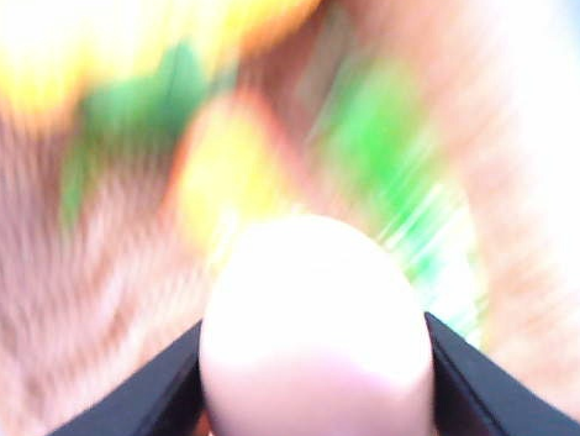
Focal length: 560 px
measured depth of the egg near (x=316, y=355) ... 8.7 centimetres.
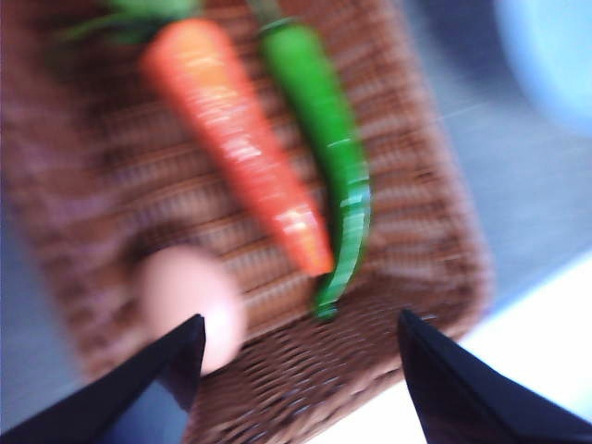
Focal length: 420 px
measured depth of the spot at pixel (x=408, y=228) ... 25.2 centimetres.
